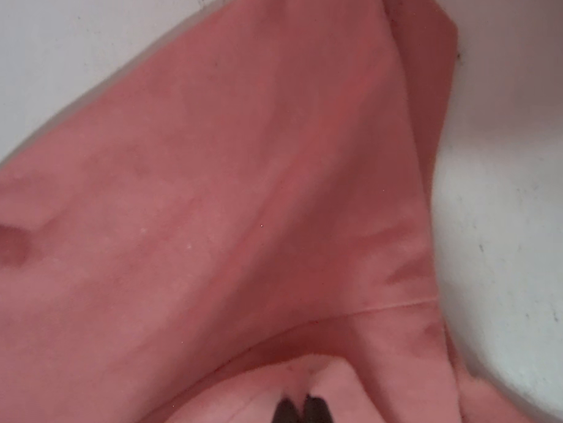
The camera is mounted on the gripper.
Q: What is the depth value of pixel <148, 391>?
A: 17.1 cm.
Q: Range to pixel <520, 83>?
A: 12.9 cm.
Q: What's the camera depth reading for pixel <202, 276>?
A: 15.9 cm.
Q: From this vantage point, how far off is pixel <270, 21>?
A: 13.9 cm.
